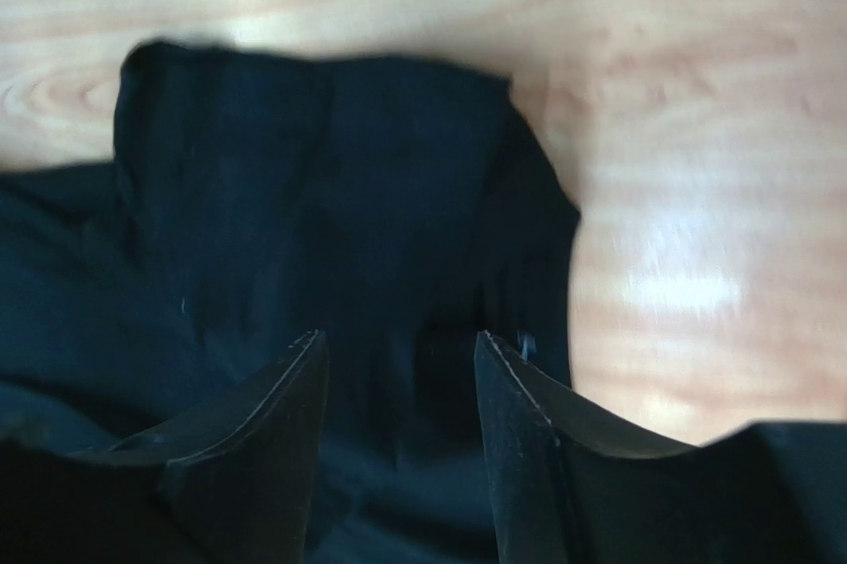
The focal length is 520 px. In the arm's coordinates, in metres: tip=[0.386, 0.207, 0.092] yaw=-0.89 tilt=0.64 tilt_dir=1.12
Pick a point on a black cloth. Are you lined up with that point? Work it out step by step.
Black cloth: pixel (324, 196)
Spot straight below the gripper: (445, 285)
Error right in the image ≈ -0.049 m
Error up in the image ≈ 0.033 m
Image right, in the arm's axes = (cos(yaw), sin(yaw)) = (cos(-0.89), sin(-0.89)) = (0.629, -0.777)
Image up, in the arm's axes = (-sin(yaw), cos(yaw)) = (0.777, 0.629)
Move = error right × image right + error up × image up = -0.049 × (0.629, -0.777) + 0.033 × (0.777, 0.629) = (-0.005, 0.059) m
Goal = tip + move = (0.386, 0.207) + (-0.005, 0.059) = (0.381, 0.266) m
Distance to move = √((-0.005)² + 0.059²) = 0.059 m
Lined up (within 0.02 m)? 0.059 ≥ 0.02, so no
